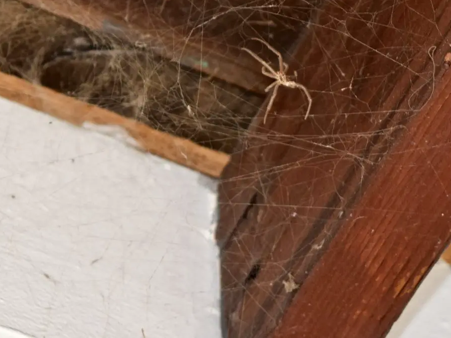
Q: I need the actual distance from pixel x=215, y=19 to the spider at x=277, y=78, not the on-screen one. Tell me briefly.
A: Roughly 0.038 meters.
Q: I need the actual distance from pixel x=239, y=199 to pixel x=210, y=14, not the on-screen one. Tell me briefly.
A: Roughly 0.082 meters.
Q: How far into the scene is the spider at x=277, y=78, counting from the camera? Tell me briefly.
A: 0.315 meters, roughly.
